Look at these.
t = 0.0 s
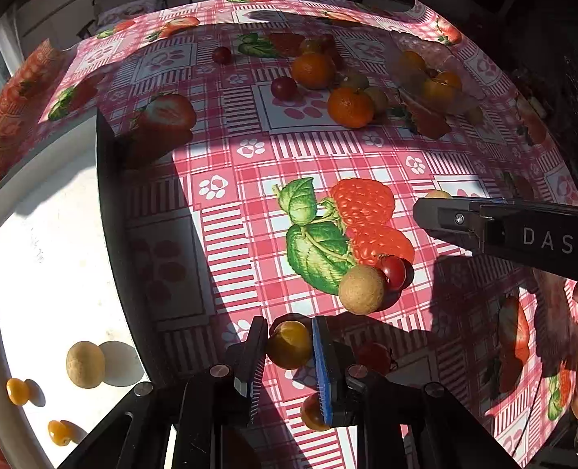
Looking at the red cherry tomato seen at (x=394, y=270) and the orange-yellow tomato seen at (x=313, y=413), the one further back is the red cherry tomato.
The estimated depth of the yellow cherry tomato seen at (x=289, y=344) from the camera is 4 inches.
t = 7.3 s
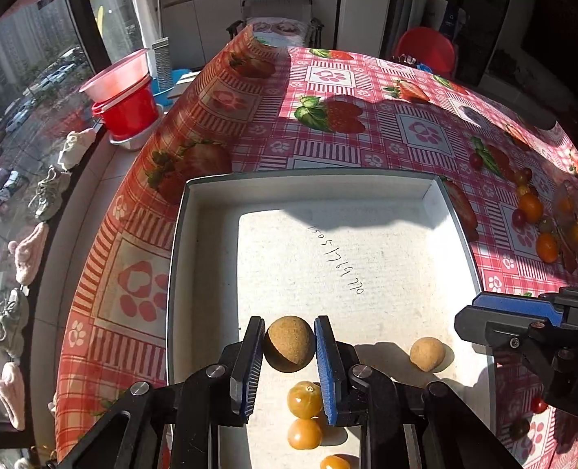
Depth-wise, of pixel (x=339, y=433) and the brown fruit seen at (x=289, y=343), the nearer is the brown fruit seen at (x=289, y=343).
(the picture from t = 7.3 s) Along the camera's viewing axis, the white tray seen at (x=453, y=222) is 7 inches out.
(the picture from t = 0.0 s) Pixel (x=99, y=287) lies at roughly 5 inches from the camera.
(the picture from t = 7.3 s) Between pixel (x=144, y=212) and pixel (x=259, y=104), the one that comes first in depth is pixel (x=144, y=212).
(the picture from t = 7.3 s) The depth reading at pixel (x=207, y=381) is 3 inches.
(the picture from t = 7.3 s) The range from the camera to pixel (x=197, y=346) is 6 inches.
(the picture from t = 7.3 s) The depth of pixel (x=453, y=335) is 6 inches.
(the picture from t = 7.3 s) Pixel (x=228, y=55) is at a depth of 12 inches.
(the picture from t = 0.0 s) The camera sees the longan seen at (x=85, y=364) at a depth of 3 inches.
